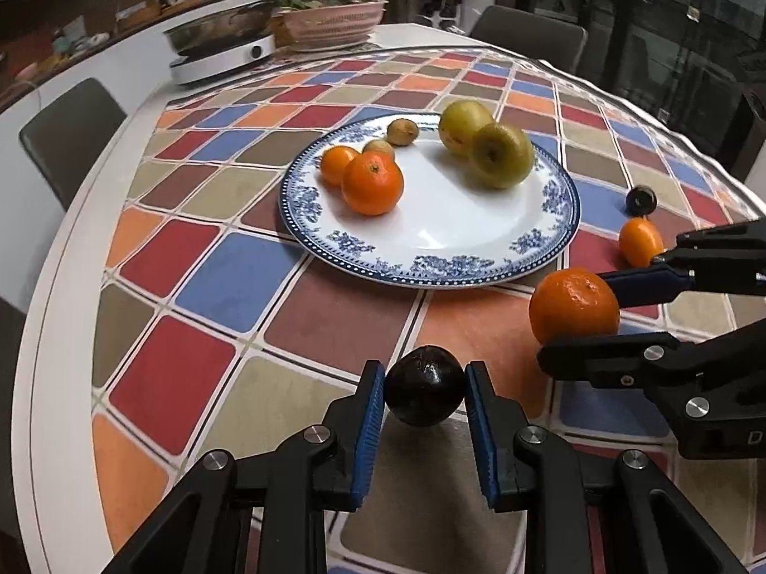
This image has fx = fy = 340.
width of the dark round fruit near (x=426, y=384) ... 29mm.
estimated depth of the plate near (x=451, y=230) ... 212mm.
depth to the dark round fruit near (x=426, y=384) ... 109mm.
